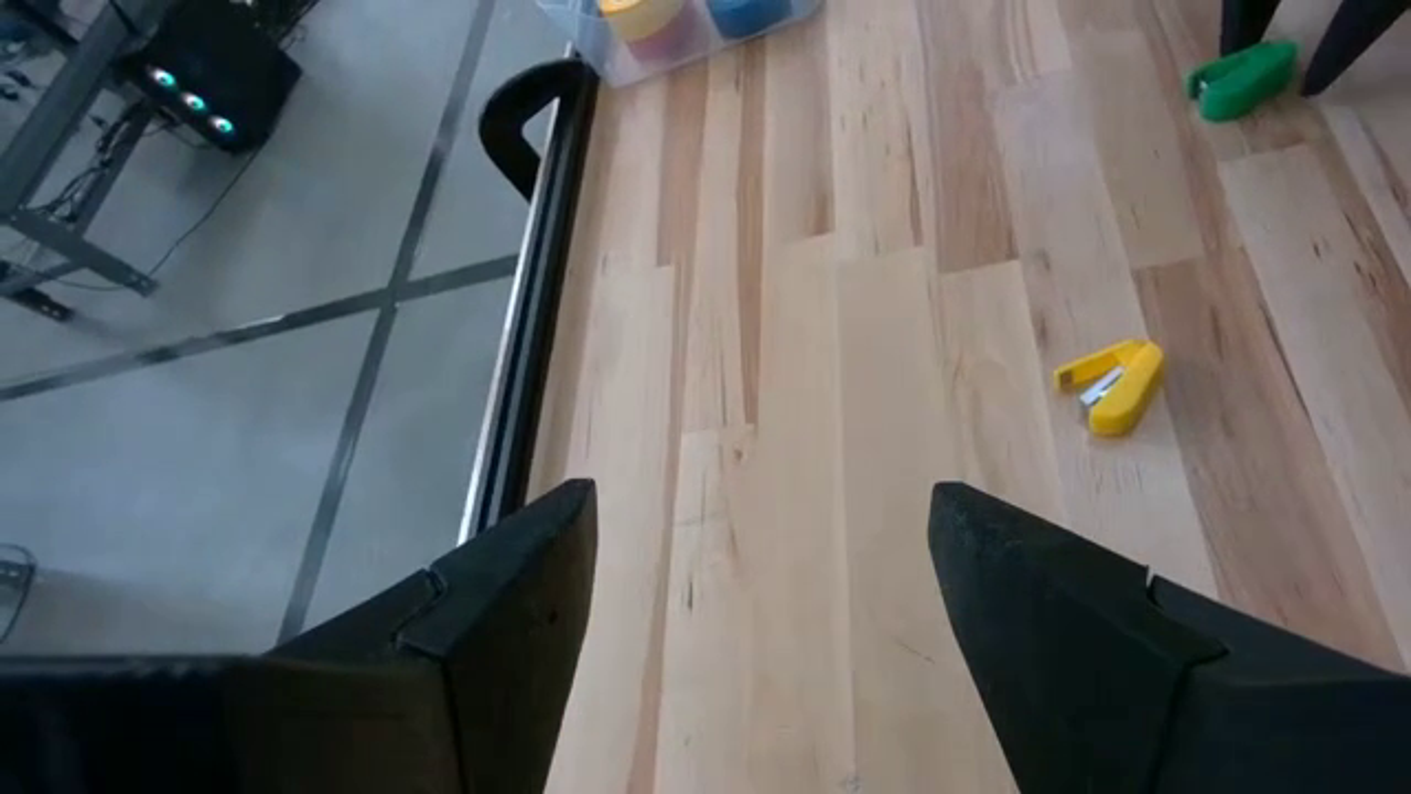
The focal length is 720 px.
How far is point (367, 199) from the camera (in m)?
2.42
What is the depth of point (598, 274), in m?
0.46
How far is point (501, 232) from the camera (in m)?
2.01
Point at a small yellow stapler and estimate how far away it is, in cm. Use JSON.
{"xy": [1118, 367], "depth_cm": 29.1}
